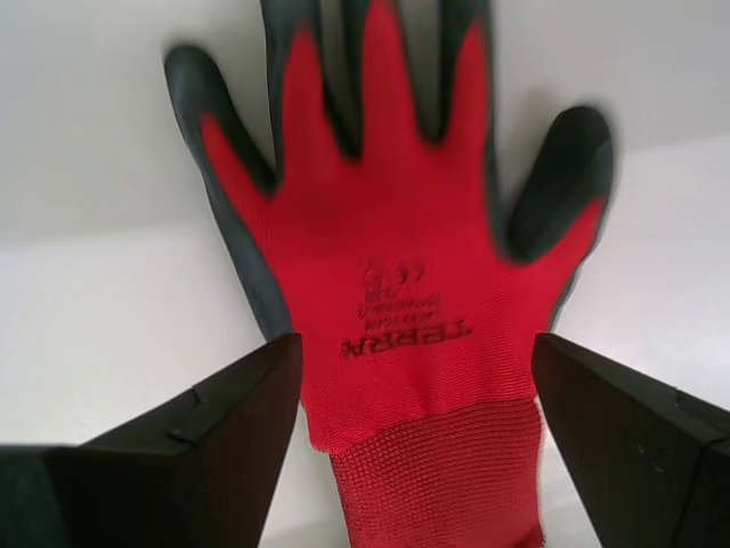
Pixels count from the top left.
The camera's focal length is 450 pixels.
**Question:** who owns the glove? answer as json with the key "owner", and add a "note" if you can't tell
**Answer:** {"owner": null, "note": "can't tell who owns it from the photo"}

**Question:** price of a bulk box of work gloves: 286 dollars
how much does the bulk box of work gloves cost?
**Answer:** 286 dollars

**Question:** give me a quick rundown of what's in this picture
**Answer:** a red work glove with dark coated fingers lies flat on a plain whitish surface, with some dark printing on its back. two dark gripper jaws reach in from the lower left and lower right, on either side of the glove.

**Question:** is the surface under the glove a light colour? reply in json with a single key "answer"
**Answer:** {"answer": "yes"}

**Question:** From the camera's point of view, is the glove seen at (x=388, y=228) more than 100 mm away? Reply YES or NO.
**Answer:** YES

